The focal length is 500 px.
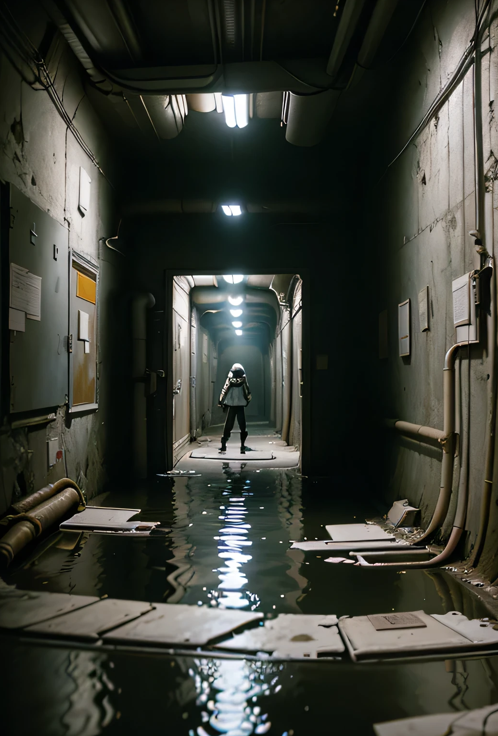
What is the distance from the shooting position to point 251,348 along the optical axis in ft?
73.4

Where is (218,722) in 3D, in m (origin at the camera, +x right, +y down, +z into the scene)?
(-0.10, 1.13, 1.58)

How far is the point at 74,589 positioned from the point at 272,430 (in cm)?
1075

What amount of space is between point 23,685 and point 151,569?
48.2 inches

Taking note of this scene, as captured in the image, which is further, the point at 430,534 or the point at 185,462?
the point at 185,462

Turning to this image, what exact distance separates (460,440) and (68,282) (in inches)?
134

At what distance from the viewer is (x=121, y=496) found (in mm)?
5143

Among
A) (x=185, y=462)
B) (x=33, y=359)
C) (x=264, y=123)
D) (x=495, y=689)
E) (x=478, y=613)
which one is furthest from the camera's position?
(x=185, y=462)

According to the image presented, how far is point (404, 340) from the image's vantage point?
436 centimetres

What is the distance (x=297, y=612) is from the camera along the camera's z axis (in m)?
2.38

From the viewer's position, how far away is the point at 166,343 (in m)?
6.43

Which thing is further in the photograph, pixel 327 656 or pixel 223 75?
pixel 223 75

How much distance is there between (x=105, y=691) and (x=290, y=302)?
8.66 meters

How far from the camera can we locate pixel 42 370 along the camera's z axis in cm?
376

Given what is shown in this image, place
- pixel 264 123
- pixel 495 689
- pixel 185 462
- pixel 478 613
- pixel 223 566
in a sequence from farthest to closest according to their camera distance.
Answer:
pixel 185 462 → pixel 264 123 → pixel 223 566 → pixel 478 613 → pixel 495 689

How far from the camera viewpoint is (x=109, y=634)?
2138 mm

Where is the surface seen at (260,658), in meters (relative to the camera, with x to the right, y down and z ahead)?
(0.05, 1.14, 1.95)

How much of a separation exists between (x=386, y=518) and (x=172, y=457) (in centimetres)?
309

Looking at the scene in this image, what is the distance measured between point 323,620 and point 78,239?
3.88 m

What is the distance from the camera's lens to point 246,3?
3.61 metres

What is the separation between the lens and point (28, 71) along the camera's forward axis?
353 cm

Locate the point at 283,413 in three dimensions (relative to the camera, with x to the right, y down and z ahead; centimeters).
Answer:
(79, 103, 1135)
